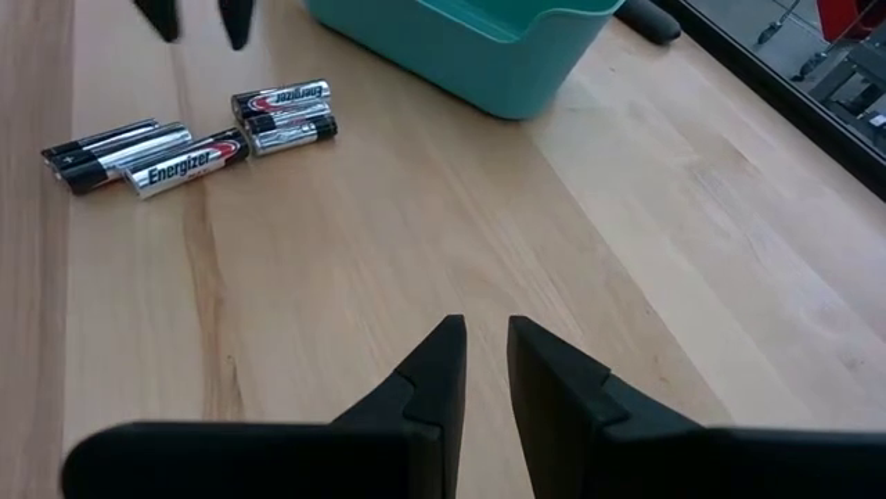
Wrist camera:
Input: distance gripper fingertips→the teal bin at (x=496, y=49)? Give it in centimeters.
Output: Roughly 18.8 cm.
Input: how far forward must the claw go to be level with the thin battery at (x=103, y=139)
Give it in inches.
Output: Roughly 3.7 in.
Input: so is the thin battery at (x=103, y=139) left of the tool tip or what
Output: Yes.
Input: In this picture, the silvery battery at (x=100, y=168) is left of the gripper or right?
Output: Left.
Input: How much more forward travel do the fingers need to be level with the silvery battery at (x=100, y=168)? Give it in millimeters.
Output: Roughly 80 mm.
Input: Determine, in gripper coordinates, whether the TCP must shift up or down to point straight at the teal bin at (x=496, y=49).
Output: Up.
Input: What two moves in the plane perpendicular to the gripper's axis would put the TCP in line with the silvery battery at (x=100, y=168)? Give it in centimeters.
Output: Left 14.8 cm; up 2.5 cm.
